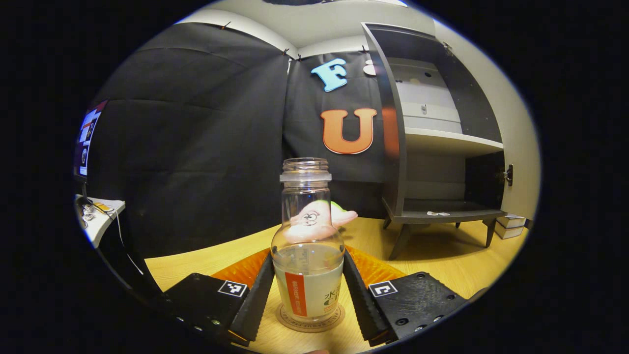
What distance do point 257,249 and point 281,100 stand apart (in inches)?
35.58

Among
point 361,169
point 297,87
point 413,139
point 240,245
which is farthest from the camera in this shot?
point 297,87

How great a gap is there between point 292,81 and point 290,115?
0.308m

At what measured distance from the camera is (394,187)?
0.288 metres

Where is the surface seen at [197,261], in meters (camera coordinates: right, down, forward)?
(-0.240, 0.194, 0.216)

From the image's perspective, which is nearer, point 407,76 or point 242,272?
point 242,272

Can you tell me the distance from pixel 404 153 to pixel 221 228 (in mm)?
802

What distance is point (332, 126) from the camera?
29.58 inches

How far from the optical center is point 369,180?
0.675 meters

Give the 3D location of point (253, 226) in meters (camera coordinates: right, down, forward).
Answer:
(-0.322, 0.292, 0.776)

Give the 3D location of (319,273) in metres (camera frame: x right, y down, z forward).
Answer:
(0.004, 0.076, 0.093)

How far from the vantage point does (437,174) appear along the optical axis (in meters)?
0.408

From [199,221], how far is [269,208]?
398 millimetres

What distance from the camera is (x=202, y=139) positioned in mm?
554

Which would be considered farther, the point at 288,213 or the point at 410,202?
the point at 410,202

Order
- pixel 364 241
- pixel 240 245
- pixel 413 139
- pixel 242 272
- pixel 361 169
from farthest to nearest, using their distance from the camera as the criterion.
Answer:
1. pixel 361 169
2. pixel 364 241
3. pixel 240 245
4. pixel 413 139
5. pixel 242 272

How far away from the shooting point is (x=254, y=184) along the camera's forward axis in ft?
2.521

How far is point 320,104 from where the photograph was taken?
0.789 meters

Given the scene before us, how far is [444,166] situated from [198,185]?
3.184ft

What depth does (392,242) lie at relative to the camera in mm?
378

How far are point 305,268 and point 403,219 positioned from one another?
0.768ft

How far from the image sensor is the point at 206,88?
498 millimetres

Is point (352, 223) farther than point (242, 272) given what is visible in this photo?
Yes
